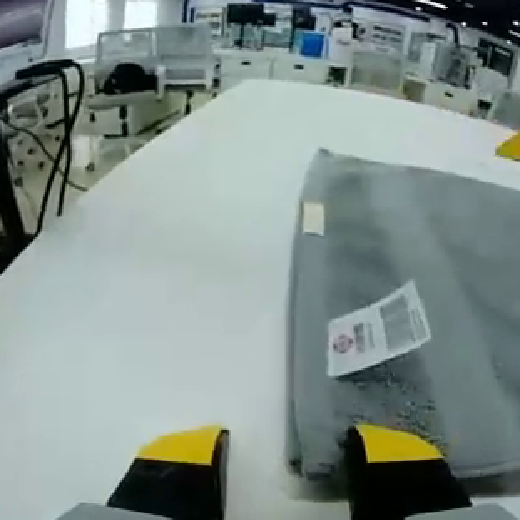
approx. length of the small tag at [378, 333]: 48 millimetres
